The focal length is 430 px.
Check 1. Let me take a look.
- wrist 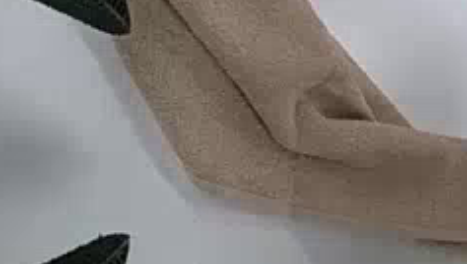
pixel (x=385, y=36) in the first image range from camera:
14.9 in.
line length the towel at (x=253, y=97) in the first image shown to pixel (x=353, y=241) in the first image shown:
6.2 in.
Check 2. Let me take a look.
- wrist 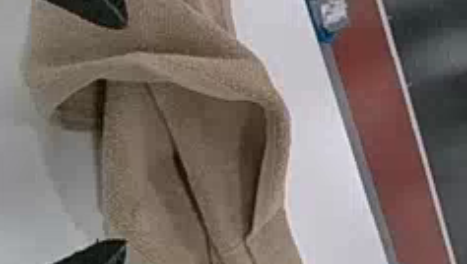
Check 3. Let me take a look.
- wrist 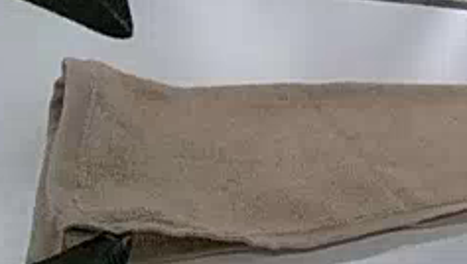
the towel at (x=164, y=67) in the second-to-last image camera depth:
8.5 in.
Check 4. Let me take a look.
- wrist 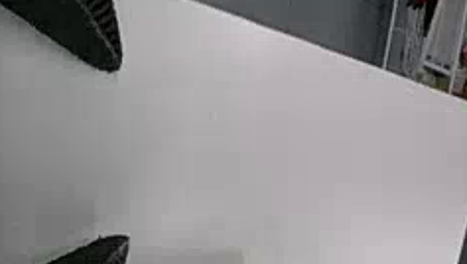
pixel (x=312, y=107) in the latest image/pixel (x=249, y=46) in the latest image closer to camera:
Pixel (x=249, y=46) in the latest image.
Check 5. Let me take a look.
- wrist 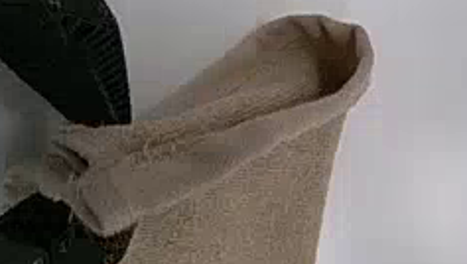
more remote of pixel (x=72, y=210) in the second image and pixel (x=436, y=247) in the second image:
Pixel (x=436, y=247) in the second image.
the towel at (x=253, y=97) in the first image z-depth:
10.7 in.
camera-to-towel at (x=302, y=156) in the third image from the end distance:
11.9 in.
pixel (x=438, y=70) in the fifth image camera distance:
12.3 in.
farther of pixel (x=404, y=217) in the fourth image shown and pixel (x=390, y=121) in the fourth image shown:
Pixel (x=404, y=217) in the fourth image shown.
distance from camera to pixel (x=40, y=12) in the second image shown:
9.9 in.
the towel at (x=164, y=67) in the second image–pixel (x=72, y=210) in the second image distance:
3.9 in.
